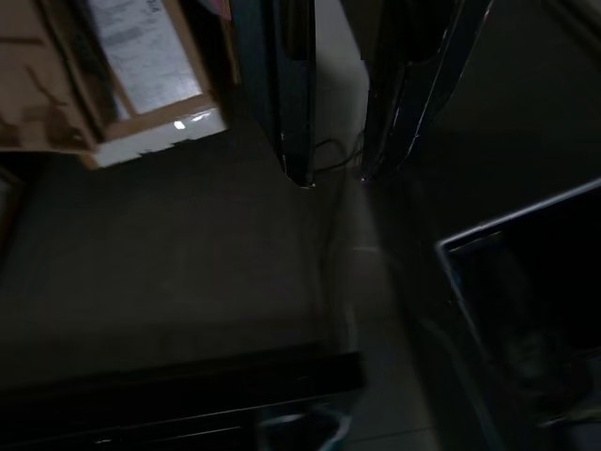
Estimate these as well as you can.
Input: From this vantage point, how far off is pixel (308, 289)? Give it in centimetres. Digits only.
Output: 45.8
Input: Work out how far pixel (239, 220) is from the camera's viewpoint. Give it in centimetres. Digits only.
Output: 51.1
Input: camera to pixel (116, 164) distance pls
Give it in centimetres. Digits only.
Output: 57.7
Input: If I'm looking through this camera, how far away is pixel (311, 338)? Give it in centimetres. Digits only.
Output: 42.5
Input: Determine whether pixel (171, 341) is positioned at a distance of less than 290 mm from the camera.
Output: no
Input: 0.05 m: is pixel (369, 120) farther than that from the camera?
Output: yes
